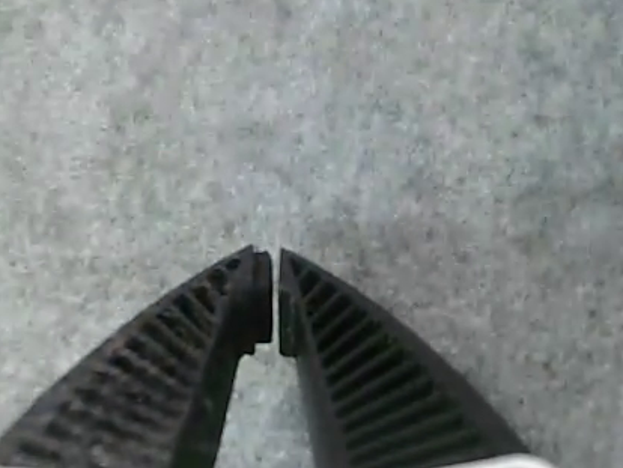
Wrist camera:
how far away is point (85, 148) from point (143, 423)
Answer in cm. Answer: 7.3 cm
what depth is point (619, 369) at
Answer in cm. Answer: 13.0 cm
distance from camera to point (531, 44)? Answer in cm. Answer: 13.1 cm
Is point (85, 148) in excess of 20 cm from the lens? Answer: no
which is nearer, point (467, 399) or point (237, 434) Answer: point (467, 399)
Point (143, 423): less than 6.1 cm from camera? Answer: no
